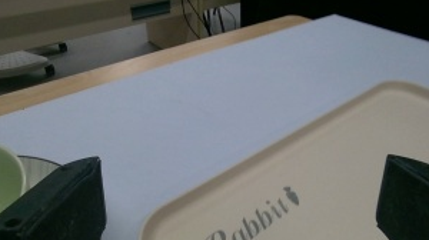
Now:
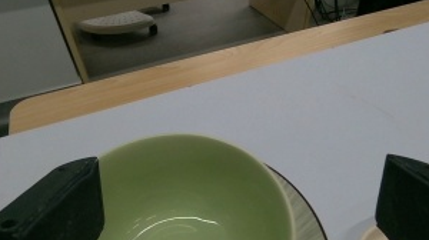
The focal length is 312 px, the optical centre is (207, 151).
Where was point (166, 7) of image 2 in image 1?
[63, 48]
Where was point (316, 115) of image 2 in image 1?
[142, 120]
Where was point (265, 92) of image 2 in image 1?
[98, 106]
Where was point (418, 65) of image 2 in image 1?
[240, 71]
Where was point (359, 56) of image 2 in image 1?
[193, 68]
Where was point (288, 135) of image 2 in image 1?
[111, 140]
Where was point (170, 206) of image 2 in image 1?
out of view
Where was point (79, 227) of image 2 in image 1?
on the gripper
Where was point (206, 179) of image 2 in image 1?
out of view
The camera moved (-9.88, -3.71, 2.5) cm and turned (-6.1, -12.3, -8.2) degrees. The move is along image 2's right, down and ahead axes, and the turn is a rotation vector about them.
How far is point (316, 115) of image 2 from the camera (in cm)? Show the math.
Match in image 1: (142, 120)
Lens distortion: small
With the camera's turn undone = (142, 120) rotated by (6.1, 12.3, 8.2) degrees = (217, 83)
Disparity in x = 217 - 316 = -99 px
Pixels from centre = 217 - 207 = 10 px
Depth = (focal length * move right - pixels from centre * move ahead) / disparity = (312 * (-9.88) - 10 * 2.5) / (-99) = (-3082.56 - 25) / (-99) = -3107.56 / (-99) = 31.4 cm
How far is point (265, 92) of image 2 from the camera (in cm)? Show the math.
Match in image 1: (98, 106)
Lens distortion: small
With the camera's turn undone = (98, 106) rotated by (6.1, 12.3, 8.2) degrees = (177, 64)
Disparity in x = 177 - 265 = -88 px
Pixels from centre = 177 - 207 = -30 px
Depth = (focal length * move right - pixels from centre * move ahead) / disparity = (312 * (-9.88) - (-30) * 2.5) / (-88) = (-3082.56 - (-75)) / (-88) = -3007.56 / (-88) = 34.2 cm
